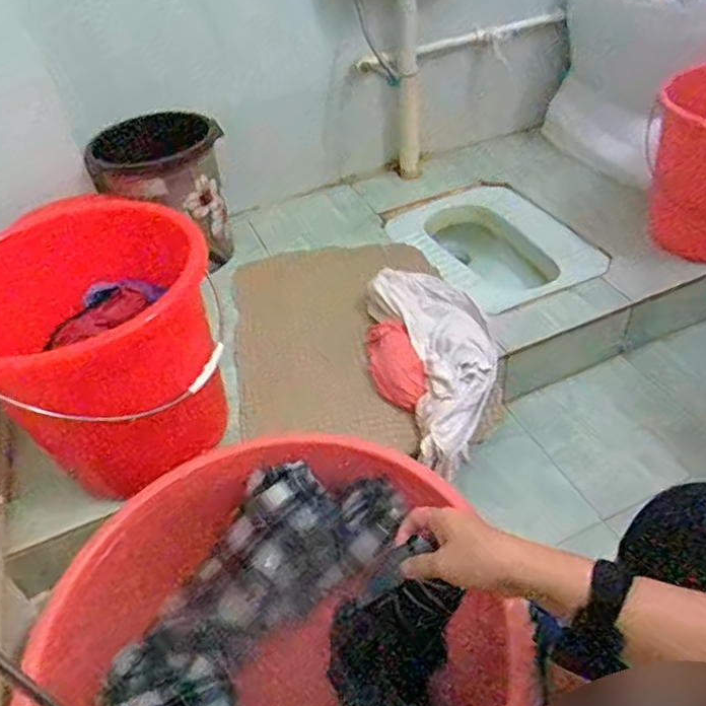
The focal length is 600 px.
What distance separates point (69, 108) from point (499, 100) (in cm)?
104.6

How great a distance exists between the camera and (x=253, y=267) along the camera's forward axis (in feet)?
4.462

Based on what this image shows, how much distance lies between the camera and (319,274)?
1338 millimetres

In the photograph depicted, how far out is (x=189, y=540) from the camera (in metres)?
0.850

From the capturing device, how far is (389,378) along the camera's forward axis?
104.5 centimetres

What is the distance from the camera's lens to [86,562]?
32.40 inches

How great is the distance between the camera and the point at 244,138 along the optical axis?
1623 mm

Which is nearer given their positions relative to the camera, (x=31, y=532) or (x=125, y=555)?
(x=125, y=555)

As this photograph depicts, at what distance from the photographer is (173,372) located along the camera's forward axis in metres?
0.843

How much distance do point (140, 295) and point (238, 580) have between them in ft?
1.483

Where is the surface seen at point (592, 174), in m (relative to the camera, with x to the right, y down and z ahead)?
(0.604, -0.448, 1.483)

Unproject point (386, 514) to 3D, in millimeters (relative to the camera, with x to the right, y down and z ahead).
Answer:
(47, 224, 834)

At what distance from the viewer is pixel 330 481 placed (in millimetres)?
870

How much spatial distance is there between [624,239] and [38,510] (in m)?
1.423

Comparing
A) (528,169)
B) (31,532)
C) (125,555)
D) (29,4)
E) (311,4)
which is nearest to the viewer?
(125,555)

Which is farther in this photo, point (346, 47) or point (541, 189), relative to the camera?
point (541, 189)

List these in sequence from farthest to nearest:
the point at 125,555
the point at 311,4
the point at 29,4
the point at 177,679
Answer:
the point at 311,4
the point at 29,4
the point at 125,555
the point at 177,679

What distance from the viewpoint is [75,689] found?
72.3 centimetres

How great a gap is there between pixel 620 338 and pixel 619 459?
24.9 cm

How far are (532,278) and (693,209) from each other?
1.182ft

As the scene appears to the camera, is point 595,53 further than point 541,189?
No

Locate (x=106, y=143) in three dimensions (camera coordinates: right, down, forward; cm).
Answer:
(-47.4, -40.2, 116.1)

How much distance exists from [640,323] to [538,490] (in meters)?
0.448
